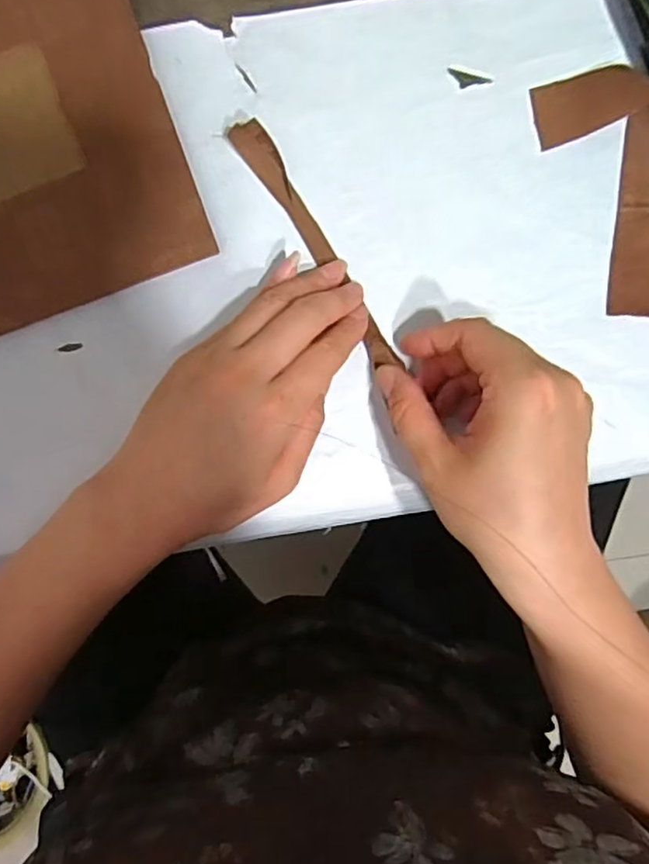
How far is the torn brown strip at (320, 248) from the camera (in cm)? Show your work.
Edge pixels: (237, 122), (395, 365)
Real size ≈ 14.9 cm
Size in pixels = √((395 - 237)² + (365 - 122)²) = 290 px
Focal length ≈ 610 px
Distance from the camera = focal length · real size / size in pixels = 610 · 14.9 / 290 = 31.3 cm
